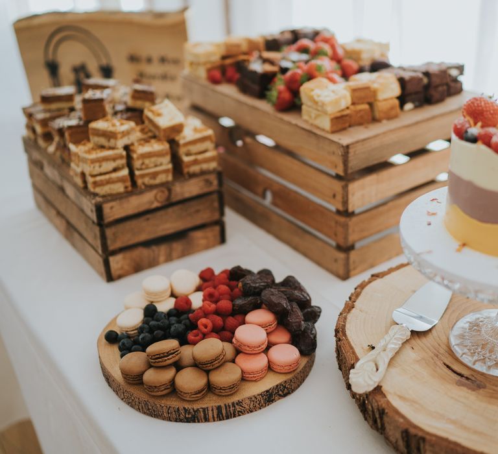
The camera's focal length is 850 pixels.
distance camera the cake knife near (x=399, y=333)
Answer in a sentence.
The camera is separated from the cake knife near (x=399, y=333) by 117.7 centimeters.

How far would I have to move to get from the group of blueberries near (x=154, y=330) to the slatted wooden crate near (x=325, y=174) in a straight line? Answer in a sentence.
The distance separating the group of blueberries near (x=154, y=330) and the slatted wooden crate near (x=325, y=174) is roughly 40.4 centimeters.

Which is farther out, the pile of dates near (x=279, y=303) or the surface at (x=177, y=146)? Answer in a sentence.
Looking at the pile of dates near (x=279, y=303) and the surface at (x=177, y=146), the one further back is the surface at (x=177, y=146).

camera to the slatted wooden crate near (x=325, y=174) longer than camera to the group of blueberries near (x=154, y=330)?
Yep

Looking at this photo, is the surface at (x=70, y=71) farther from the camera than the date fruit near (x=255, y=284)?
Yep

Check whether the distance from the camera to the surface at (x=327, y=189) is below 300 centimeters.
Yep

